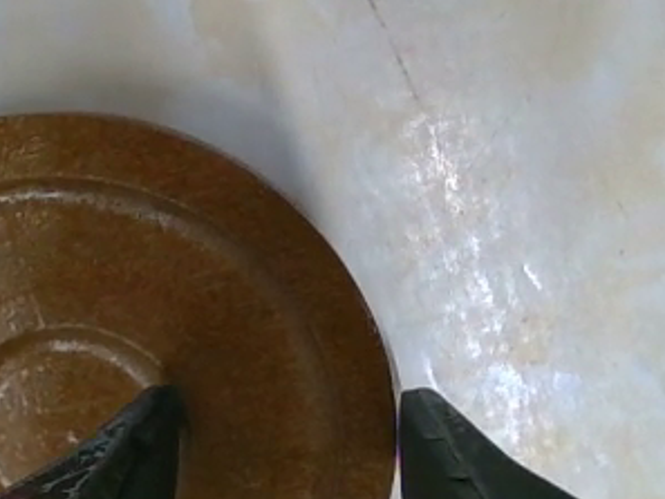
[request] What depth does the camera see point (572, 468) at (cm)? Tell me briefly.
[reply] 16.6 cm.
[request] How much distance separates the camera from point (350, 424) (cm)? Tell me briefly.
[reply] 14.5 cm or so.
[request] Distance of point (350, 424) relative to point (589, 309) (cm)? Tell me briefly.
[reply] Approximately 5.0 cm.
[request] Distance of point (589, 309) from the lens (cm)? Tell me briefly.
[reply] Roughly 16.1 cm.
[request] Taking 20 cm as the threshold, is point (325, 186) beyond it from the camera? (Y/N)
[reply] N
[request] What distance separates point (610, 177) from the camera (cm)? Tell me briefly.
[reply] Close to 15.7 cm.
